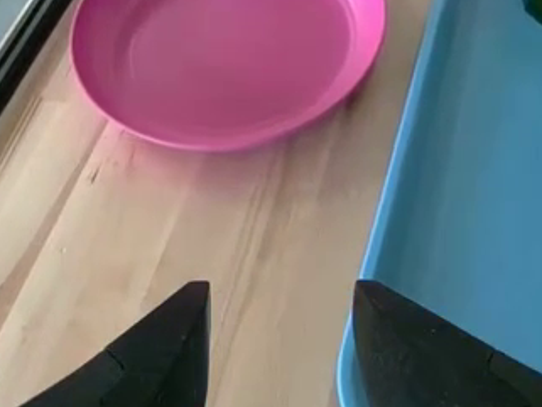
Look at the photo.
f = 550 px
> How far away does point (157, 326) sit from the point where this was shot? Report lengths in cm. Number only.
8.1
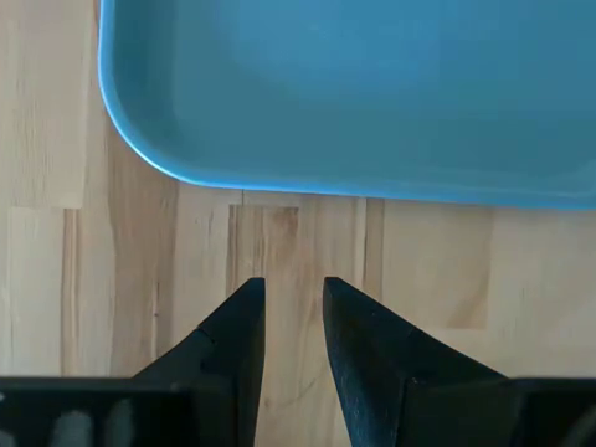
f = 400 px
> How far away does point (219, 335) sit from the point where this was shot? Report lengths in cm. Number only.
7.0
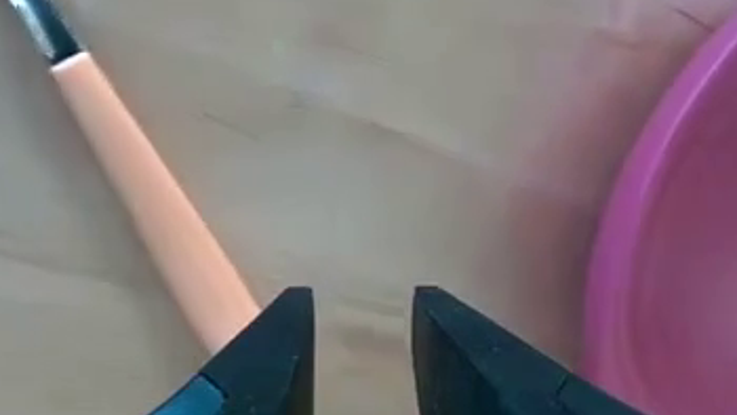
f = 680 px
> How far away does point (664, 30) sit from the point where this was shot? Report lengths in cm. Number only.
23.8
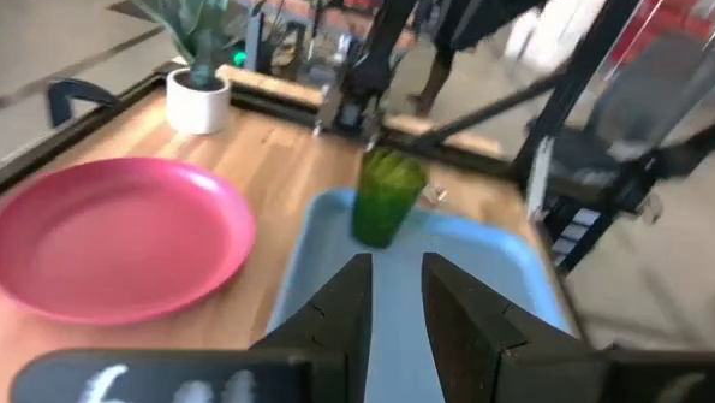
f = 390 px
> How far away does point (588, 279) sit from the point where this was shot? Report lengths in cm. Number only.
202.9
